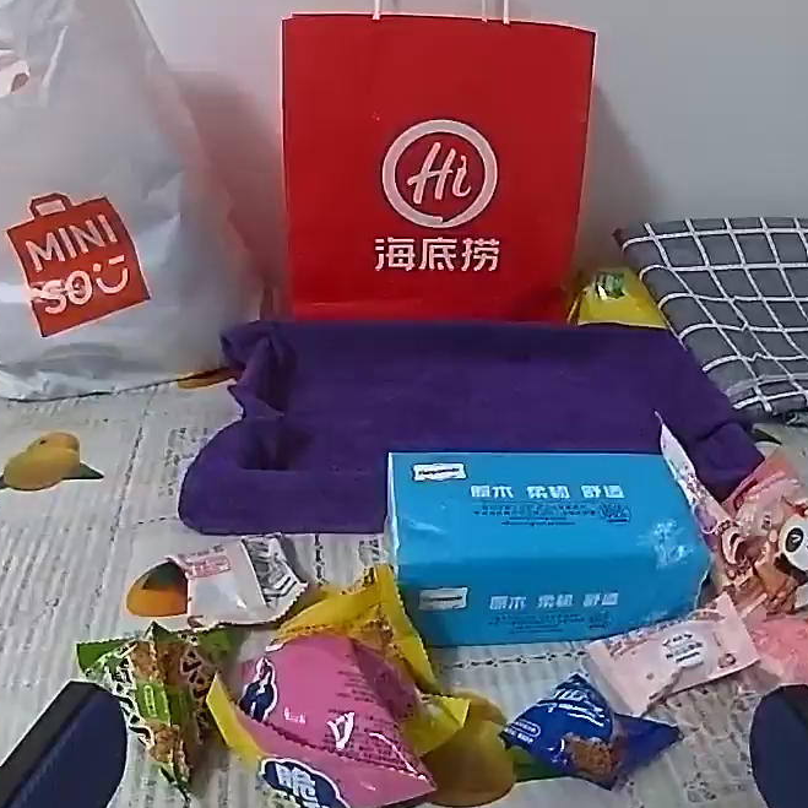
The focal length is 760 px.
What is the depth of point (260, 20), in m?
0.521
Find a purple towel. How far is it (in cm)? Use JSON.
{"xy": [454, 397], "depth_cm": 55.4}
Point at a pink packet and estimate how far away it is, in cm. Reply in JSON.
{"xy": [331, 716], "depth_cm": 25.9}
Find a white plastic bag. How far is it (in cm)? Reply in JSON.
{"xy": [49, 201], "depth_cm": 44.2}
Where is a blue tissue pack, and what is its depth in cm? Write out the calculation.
Position in the image: (540, 545)
Edge pixels: (386, 549), (708, 549)
Apparent span = 708 − 386 = 322 px
Real span ≈ 15.6 cm
Distance = focal length × real span ÷ apparent span = 760 × 15.6 ÷ 322 = 36.8 cm
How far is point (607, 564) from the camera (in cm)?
34.8
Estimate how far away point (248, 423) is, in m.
0.453
